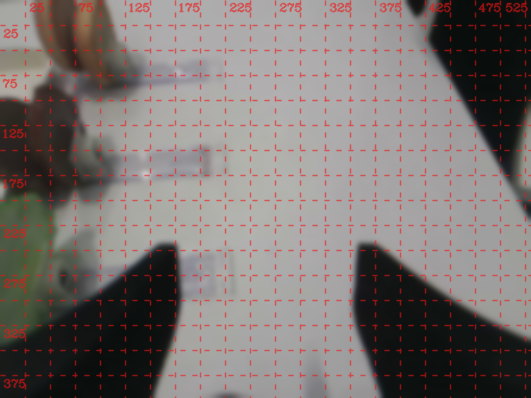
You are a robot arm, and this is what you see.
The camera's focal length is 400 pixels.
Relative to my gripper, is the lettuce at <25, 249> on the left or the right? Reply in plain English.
To bring the tool in line with the lettuce at <25, 249>, nudge it left.
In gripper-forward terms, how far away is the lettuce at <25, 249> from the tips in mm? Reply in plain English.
Along the gripper's pointing direction, the lettuce at <25, 249> lies ahead of the fingertips by 152 millimetres.
